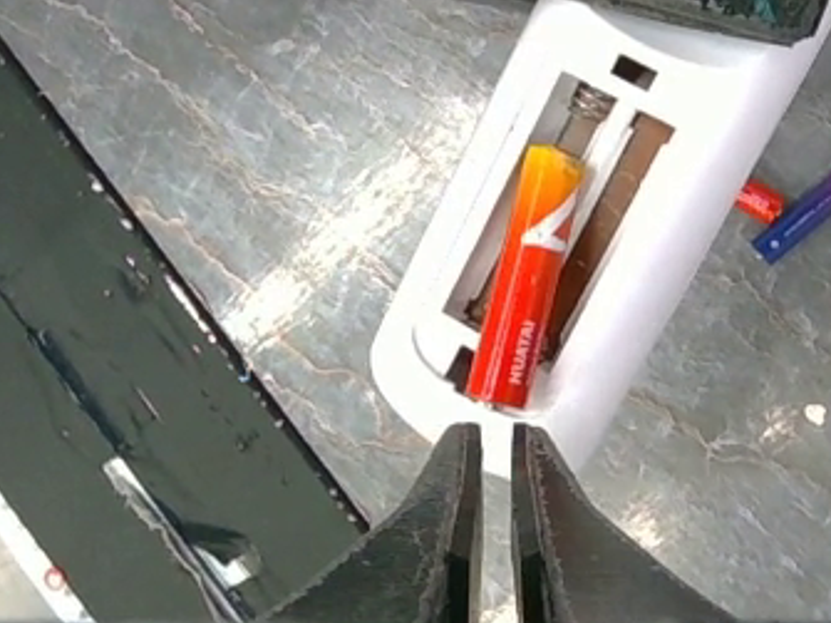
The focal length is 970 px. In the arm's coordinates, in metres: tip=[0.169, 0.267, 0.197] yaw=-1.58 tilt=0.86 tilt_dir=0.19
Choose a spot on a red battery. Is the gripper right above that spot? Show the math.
Red battery: at (537, 249)
Spot straight below the gripper: (514, 427)
Offset right in the image ≈ 0.006 m
Offset up in the image ≈ 0.030 m
Image right, in the arm's axes = (cos(yaw), sin(yaw)) = (cos(-1.58), sin(-1.58)) = (-0.009, -1.000)
Image up, in the arm's axes = (-sin(yaw), cos(yaw)) = (1.000, -0.009)
Move = offset right · image right + offset up · image up = 0.006 · (-0.009, -1.000) + 0.030 · (1.000, -0.009) = (0.030, -0.006) m
Goal = tip + move = (0.169, 0.267) + (0.030, -0.006) = (0.199, 0.261) m
Length of the move = √(0.030² + (-0.006)²) = 0.031 m
Lined up (within 0.02 m)? 0.031 ≥ 0.02, so no
